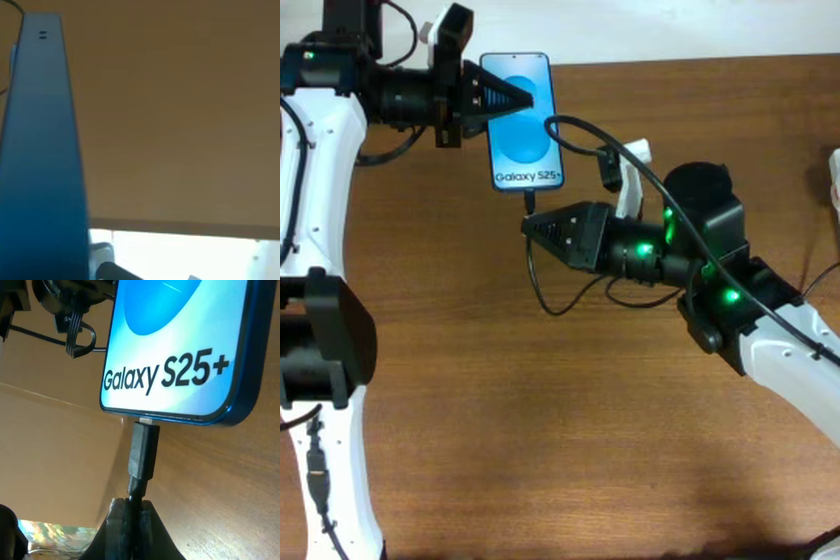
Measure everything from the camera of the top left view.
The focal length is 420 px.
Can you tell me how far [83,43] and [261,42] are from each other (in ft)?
1.12

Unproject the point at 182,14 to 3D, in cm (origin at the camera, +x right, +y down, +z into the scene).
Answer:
(7.6, -24.1, 85.1)

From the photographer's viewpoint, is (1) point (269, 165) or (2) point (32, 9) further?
(1) point (269, 165)

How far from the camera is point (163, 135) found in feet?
3.11

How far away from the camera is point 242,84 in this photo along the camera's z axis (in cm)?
90.5

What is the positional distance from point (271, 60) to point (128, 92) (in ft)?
0.91

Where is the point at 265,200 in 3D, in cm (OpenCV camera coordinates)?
(26.8, 13.4, 101.2)

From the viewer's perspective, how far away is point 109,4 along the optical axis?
2.764 ft

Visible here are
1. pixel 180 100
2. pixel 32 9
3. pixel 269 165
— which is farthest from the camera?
pixel 269 165

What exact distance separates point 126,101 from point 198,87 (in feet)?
0.49

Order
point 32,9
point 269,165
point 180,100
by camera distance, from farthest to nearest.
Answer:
1. point 269,165
2. point 180,100
3. point 32,9

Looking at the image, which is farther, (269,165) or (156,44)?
(269,165)

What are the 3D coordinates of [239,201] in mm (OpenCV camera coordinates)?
(214, 139, 1014)

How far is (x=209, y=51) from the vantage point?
87.8 cm

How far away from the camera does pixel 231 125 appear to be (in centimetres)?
93.9

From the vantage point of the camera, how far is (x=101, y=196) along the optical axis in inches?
39.81

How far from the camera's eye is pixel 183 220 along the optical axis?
40.67 inches

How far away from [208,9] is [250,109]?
0.727 ft

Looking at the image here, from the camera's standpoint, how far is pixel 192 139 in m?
0.95

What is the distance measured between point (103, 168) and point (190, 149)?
0.642 ft

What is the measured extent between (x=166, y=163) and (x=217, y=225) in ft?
0.64

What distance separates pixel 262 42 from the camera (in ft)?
2.87
